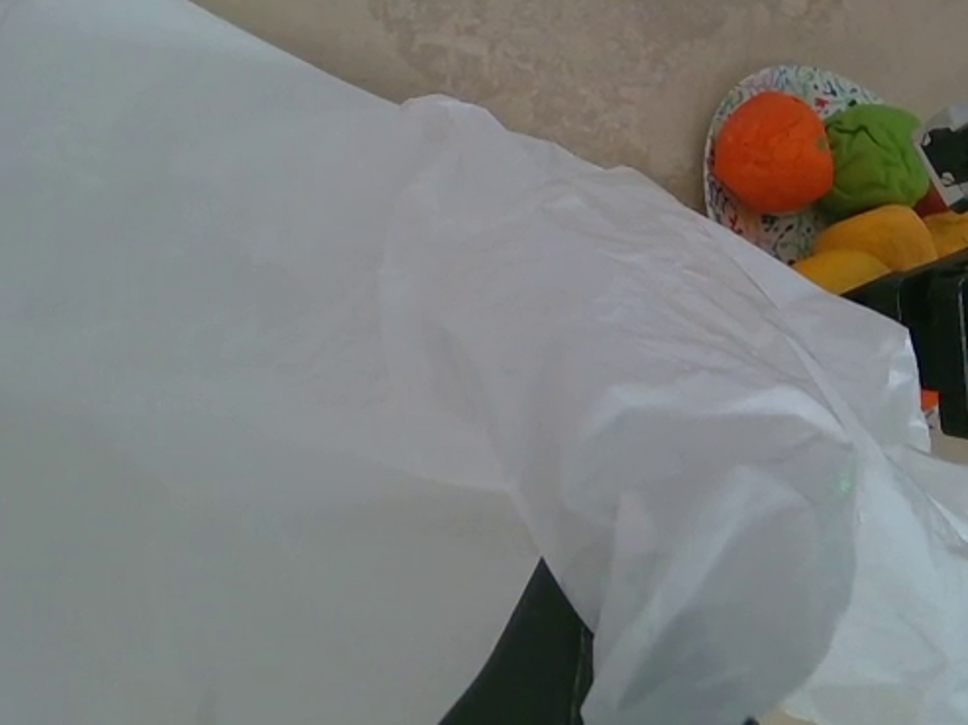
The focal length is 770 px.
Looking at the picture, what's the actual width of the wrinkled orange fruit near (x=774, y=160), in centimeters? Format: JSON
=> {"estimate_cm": 7}
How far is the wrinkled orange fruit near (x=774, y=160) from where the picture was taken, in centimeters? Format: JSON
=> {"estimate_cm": 41}
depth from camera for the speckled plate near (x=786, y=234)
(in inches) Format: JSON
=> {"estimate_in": 18}
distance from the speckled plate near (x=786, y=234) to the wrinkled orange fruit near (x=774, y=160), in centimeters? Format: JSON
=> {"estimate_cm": 7}
